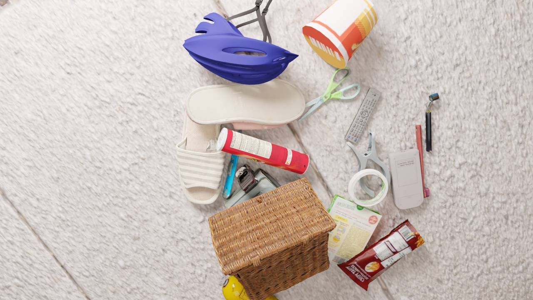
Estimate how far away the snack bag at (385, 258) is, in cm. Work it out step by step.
Edge pixels: (351, 278), (413, 227)
Actual span across the view ≈ 20.6 cm
Apparent span = sqrt((413 - 351)^2 + (278 - 227)^2) = 80 px
Focal length ≈ 380 px
Depth = focal length * actual span / apparent span = 380 * 20.6 / 80 = 97.9 cm
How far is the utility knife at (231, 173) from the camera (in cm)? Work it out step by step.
Edge pixels: (235, 155), (225, 198)
Actual span across the view ≈ 10.7 cm
Apparent span = sqrt((235 - 225)^2 + (198 - 155)^2) = 44 px
Depth = focal length * actual span / apparent span = 380 * 10.7 / 44 = 92.4 cm
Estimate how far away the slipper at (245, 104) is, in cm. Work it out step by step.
Edge pixels: (186, 112), (305, 100)
Actual span across the view ≈ 27.0 cm
Apparent span = sqrt((305 - 186)^2 + (112 - 100)^2) = 120 px
Depth = focal length * actual span / apparent span = 380 * 27.0 / 120 = 85.5 cm
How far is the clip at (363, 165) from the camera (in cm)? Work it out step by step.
Edge pixels: (349, 142), (370, 196)
Actual span across the view ≈ 14.3 cm
Apparent span = sqrt((370 - 349)^2 + (196 - 142)^2) = 58 px
Depth = focal length * actual span / apparent span = 380 * 14.3 / 58 = 93.7 cm
